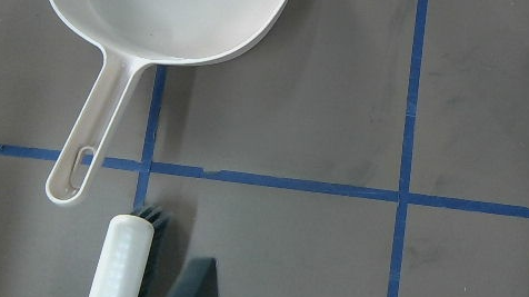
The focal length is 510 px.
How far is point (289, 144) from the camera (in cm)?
48.7
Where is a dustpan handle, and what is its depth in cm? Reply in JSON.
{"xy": [68, 185], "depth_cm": 43.9}
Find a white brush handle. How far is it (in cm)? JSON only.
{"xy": [129, 235], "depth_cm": 42.5}
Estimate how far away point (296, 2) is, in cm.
50.3
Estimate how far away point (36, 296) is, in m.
0.47
